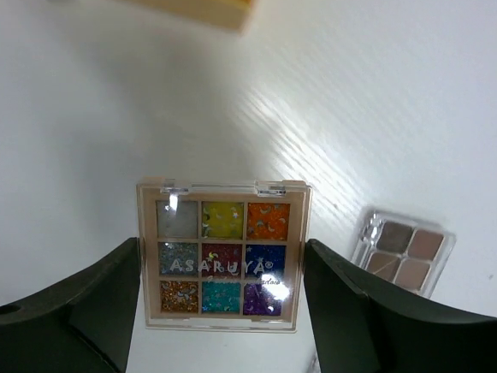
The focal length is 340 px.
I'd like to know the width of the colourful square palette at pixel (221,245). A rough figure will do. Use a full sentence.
To fit around the colourful square palette at pixel (221,245), the fingers should spread 0.06 m.
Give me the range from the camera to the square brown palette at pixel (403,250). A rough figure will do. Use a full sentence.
The distance from the camera to the square brown palette at pixel (403,250) is 0.21 m.
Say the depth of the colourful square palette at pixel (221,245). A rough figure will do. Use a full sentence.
The distance between the lens and the colourful square palette at pixel (221,245) is 0.13 m.
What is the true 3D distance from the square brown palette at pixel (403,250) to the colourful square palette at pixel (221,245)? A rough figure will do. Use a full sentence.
Between the square brown palette at pixel (403,250) and the colourful square palette at pixel (221,245), the distance is 0.13 m.
